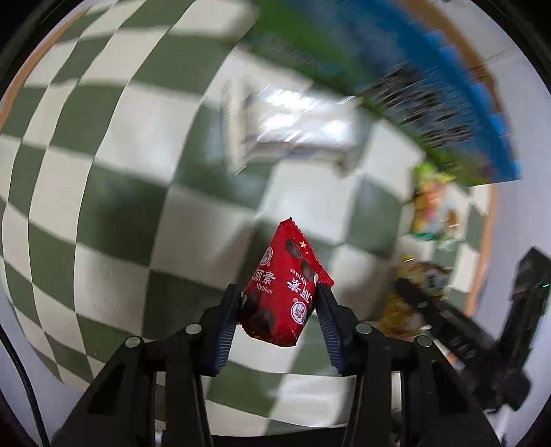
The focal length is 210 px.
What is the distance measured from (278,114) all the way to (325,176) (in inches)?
2.56

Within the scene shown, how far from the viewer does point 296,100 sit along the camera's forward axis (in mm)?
150

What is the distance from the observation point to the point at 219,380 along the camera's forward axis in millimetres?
174

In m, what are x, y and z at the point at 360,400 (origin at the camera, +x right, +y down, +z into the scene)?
(0.025, 0.049, 0.044)

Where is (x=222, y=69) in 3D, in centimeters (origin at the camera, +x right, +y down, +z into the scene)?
(-4.5, -13.5, 13.2)

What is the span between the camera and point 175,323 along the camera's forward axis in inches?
6.30

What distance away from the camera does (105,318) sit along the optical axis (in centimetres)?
14.0

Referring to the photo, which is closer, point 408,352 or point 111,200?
point 408,352

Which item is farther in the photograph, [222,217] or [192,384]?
[222,217]

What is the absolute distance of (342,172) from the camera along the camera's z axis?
173 mm

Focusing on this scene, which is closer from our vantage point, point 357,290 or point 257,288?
point 257,288

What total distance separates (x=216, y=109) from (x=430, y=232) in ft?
0.84

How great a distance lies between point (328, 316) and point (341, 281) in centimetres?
10.3

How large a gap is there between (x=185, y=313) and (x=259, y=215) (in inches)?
4.19

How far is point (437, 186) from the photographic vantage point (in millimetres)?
198

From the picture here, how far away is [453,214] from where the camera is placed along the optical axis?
21.3 cm

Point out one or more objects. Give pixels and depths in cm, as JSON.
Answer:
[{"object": "green-and-white checked cloth", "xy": [121, 206], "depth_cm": 13.5}, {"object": "small red snack packet", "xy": [284, 285], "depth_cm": 10.2}]

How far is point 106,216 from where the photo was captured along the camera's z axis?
0.13 m
